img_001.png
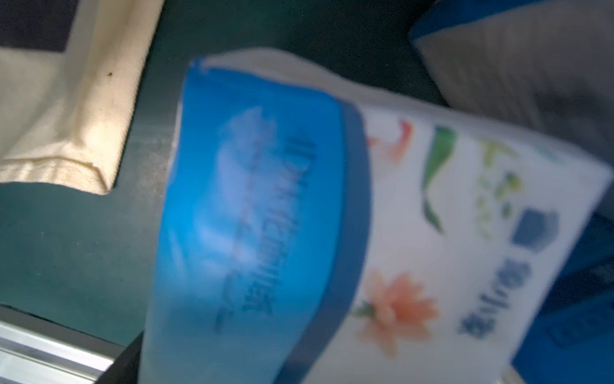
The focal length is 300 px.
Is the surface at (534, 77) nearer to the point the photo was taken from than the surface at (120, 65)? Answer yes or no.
yes
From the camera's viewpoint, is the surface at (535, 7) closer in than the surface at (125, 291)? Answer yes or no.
yes
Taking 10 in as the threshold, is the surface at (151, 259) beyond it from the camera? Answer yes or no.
no
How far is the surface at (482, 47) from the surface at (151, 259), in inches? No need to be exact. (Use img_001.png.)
6 in
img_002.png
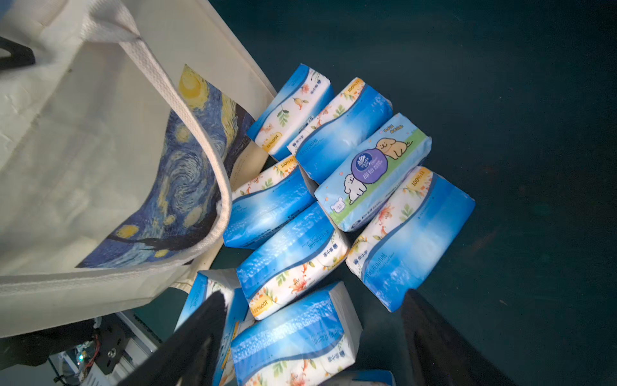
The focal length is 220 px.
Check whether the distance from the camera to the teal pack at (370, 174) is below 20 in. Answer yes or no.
yes
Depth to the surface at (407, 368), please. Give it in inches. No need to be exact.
11 in
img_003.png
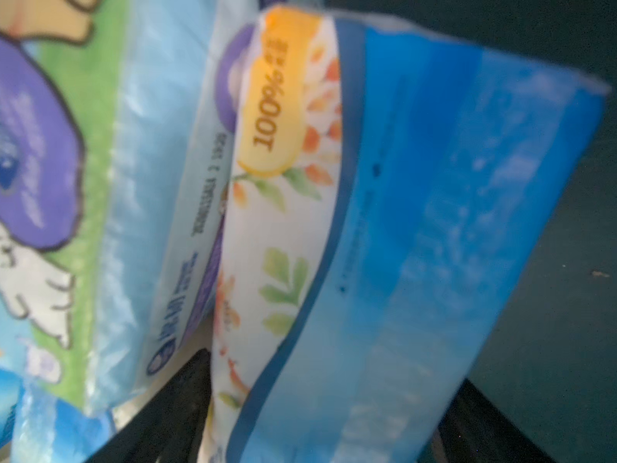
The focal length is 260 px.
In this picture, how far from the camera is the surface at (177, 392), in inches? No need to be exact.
3 in
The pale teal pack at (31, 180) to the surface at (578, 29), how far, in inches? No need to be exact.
7 in
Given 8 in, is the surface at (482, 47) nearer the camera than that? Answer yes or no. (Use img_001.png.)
yes
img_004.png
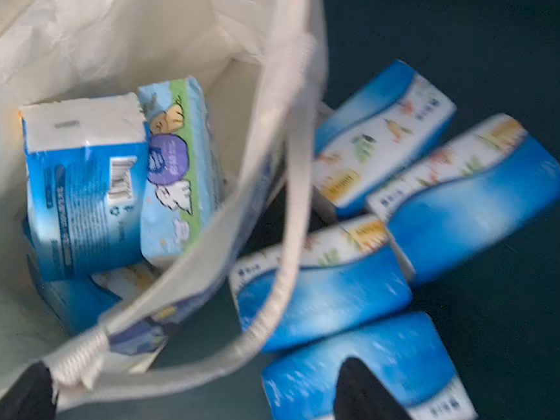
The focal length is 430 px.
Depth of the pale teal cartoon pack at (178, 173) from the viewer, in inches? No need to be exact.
13 in
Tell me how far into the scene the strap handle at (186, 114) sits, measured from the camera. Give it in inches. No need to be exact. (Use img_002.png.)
7 in
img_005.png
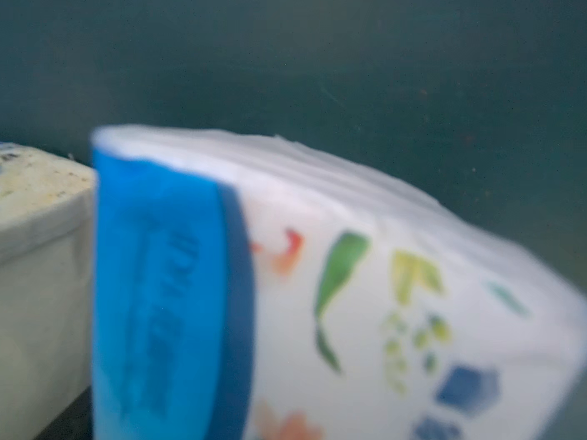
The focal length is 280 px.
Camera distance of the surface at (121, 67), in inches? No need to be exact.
4 in
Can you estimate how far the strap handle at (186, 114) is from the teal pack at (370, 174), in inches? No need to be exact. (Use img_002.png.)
8 in
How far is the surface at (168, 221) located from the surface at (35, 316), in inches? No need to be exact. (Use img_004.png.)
6 in
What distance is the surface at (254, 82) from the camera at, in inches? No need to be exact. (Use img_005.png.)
4 in
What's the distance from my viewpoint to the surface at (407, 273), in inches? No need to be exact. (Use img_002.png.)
8 in
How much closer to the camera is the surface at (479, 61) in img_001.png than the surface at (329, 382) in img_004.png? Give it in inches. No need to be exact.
10 in
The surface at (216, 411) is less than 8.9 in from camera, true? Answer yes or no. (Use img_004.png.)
no
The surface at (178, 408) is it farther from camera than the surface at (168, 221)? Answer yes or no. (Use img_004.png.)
yes
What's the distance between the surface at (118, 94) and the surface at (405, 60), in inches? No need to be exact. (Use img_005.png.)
4 in
